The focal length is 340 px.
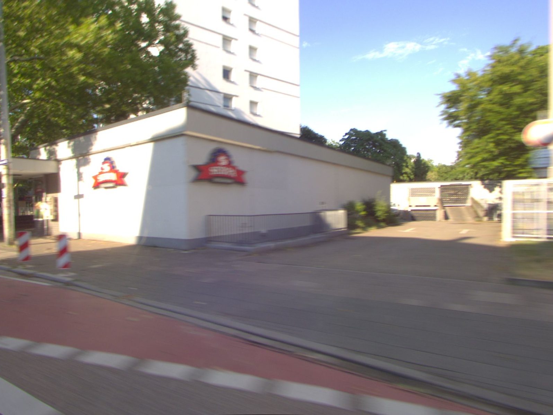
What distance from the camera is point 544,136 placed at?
25.8ft

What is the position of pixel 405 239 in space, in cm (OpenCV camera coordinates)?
(567, 137, 1522)

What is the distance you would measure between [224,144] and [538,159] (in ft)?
61.9

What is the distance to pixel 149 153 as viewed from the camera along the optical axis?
11727 mm

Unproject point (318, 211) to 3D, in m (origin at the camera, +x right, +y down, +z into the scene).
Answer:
(1.84, 0.15, 14.90)

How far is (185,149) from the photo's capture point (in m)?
10.6

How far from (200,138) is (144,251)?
156 inches

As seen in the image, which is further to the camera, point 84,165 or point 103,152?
point 84,165

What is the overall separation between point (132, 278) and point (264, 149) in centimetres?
801

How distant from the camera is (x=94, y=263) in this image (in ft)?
28.6

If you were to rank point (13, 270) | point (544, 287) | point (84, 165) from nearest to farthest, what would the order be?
point (544, 287) → point (13, 270) → point (84, 165)

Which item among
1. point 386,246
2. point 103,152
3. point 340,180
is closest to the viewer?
point 386,246

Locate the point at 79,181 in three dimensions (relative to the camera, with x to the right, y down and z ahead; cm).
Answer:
(-871, -112, 1463)

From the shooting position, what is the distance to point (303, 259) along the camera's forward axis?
9.22 m

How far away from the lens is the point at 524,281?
19.9 ft

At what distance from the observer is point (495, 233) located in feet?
57.5

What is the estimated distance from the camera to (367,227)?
2071 cm

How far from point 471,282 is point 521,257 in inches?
134

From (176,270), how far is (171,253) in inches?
91.0

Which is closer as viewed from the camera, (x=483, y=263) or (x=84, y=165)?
(x=483, y=263)

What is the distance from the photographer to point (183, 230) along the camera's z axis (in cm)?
1078

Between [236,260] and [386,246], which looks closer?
[236,260]

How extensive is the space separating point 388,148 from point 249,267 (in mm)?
61941
